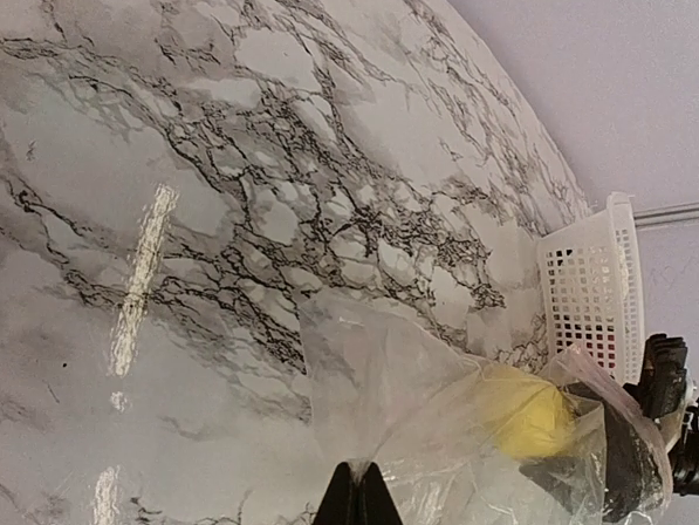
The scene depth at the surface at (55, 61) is 12.0 cm.
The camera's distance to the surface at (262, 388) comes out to 17.7 cm.
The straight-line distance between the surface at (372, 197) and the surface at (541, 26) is 36.7 cm.
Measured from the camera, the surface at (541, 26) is 39.1 cm away.
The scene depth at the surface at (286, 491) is 17.6 cm.
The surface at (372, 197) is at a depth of 24.5 cm.
